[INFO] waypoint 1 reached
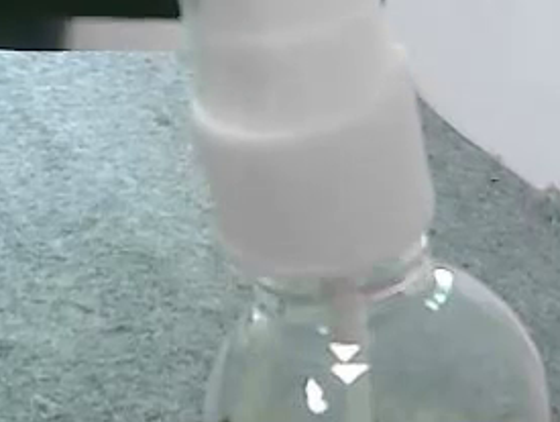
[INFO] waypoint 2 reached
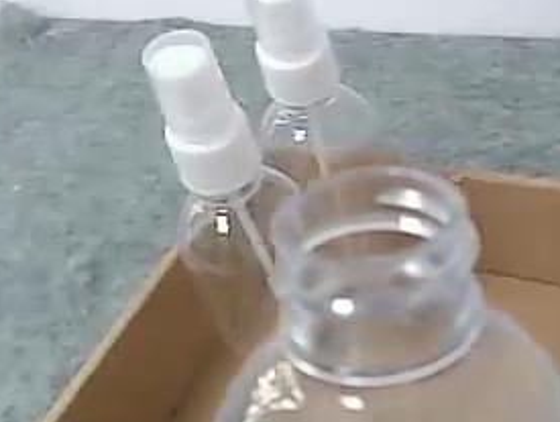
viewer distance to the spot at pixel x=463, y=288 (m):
0.105
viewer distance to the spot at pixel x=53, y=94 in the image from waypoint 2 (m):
0.530
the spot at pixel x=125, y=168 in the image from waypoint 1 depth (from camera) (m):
0.581
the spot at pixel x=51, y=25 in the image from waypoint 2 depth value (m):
0.584
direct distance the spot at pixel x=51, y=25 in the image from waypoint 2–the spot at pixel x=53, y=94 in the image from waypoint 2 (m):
0.073
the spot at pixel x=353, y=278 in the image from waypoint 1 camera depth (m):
0.104
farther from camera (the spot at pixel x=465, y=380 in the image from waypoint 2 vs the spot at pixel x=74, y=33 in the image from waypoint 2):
spot at pixel x=74, y=33 in the image from waypoint 2
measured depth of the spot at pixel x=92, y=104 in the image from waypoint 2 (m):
0.513
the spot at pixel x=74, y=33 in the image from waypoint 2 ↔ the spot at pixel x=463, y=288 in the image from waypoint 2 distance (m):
0.500
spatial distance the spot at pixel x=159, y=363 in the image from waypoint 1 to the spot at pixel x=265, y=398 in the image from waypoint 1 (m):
0.324
